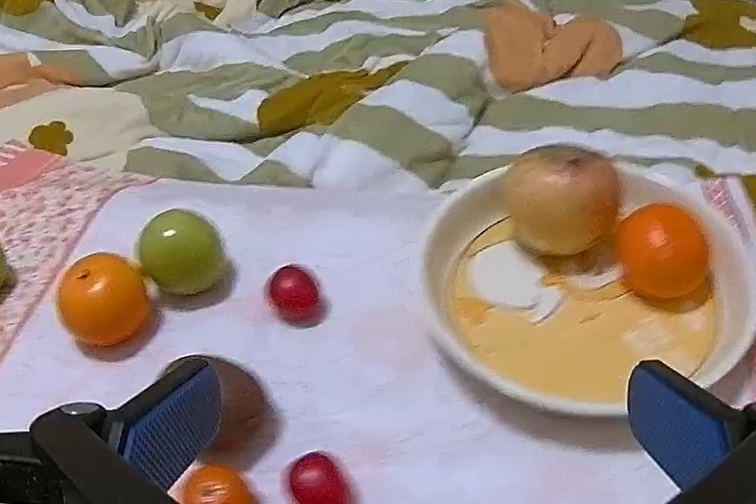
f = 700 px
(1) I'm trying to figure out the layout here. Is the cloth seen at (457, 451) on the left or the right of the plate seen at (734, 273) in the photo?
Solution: left
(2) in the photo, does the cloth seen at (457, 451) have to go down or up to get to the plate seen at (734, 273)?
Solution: up
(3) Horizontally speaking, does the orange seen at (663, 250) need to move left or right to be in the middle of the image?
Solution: left
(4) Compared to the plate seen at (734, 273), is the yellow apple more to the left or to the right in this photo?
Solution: left
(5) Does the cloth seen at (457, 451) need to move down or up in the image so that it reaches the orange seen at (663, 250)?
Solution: up
